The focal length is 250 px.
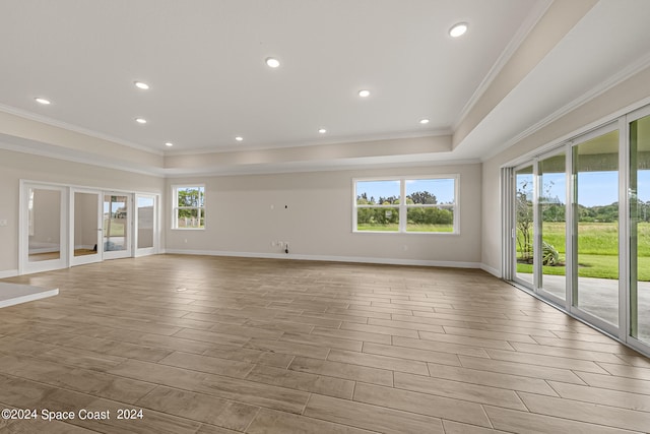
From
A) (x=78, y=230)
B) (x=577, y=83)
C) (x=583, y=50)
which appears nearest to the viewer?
(x=583, y=50)

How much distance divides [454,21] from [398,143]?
3158 millimetres

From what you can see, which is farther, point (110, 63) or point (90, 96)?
point (90, 96)

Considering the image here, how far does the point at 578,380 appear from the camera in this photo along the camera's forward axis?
1.73 metres

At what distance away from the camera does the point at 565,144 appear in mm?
3176

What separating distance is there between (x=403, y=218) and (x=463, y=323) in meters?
3.81

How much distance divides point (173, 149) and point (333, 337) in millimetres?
6514

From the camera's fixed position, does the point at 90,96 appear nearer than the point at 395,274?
Yes

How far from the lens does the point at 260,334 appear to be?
7.97 ft

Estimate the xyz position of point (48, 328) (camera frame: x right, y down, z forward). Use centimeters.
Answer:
(-277, 112, 251)

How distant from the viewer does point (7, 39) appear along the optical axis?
95.7 inches

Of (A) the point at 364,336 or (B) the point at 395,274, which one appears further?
(B) the point at 395,274

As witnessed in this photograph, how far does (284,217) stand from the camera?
7078 mm

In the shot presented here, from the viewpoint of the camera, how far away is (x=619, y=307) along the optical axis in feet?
7.74

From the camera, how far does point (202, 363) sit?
1.94 metres

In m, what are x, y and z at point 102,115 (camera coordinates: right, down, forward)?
(-3.85, -1.76, 4.34)

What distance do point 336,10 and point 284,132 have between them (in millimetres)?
3259

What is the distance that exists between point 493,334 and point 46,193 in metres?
8.40

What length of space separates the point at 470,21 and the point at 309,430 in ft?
10.7

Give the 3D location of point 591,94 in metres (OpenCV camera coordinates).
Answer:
(2.75, -1.27, 2.59)

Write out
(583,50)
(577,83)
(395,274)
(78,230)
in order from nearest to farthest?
(583,50)
(577,83)
(395,274)
(78,230)

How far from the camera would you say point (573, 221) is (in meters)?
3.04

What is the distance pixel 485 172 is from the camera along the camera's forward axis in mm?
5559
